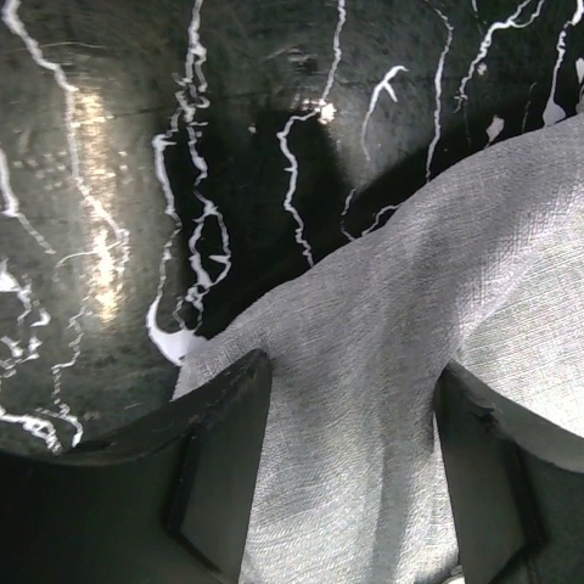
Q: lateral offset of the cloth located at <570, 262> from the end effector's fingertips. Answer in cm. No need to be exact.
Right by 7 cm
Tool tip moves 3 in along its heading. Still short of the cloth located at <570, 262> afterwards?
No
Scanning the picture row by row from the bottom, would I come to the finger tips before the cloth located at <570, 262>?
Yes
